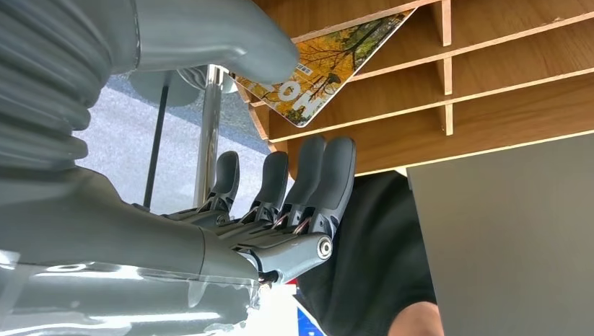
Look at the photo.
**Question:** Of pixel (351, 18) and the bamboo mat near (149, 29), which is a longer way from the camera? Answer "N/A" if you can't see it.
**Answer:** N/A

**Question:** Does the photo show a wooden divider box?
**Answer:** Yep.

